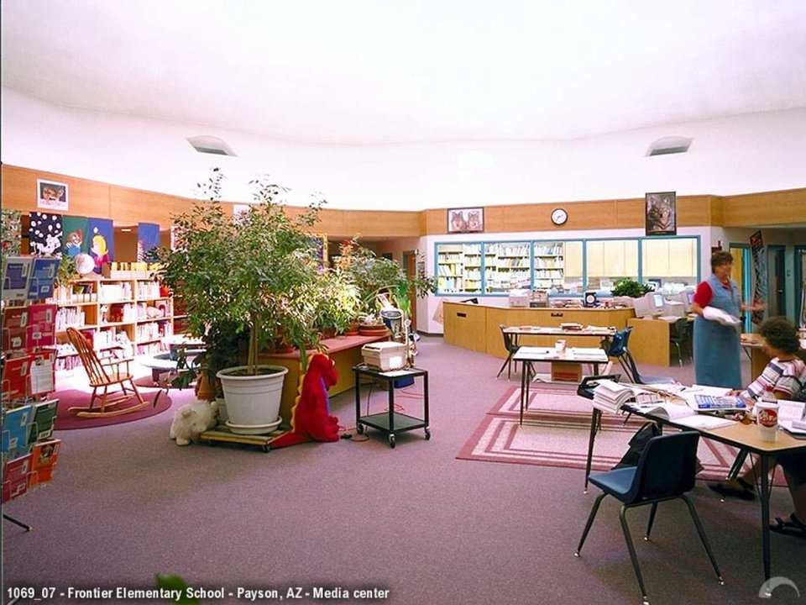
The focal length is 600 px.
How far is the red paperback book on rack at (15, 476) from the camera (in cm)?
322.7
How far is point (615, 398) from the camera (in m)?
3.908
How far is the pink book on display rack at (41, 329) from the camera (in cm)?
366.8
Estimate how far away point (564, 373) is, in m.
6.883
